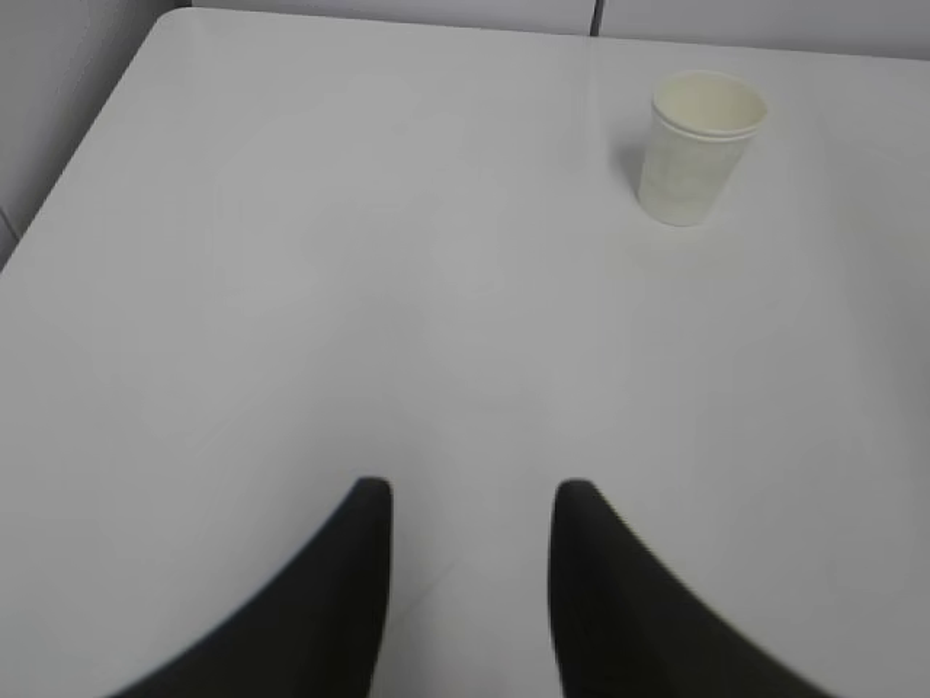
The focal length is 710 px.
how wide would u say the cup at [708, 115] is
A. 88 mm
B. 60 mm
B
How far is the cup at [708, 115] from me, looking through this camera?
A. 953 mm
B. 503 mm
B
